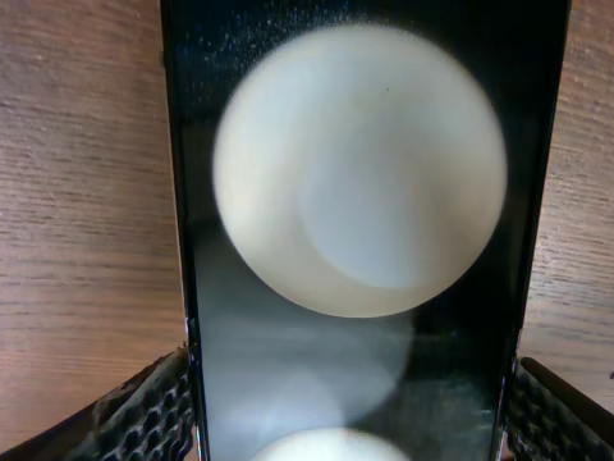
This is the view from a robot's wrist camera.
Q: Give the up/down error between the gripper's forward axis and the phone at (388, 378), measured in the wrist camera view.
A: up by 7 mm
Q: how far away is the phone from the camera in this shot
A. 123 mm
B. 87 mm
C. 61 mm
A: B
Q: What's the sideways correction so the jaws line up with the phone?
A: right by 7 mm
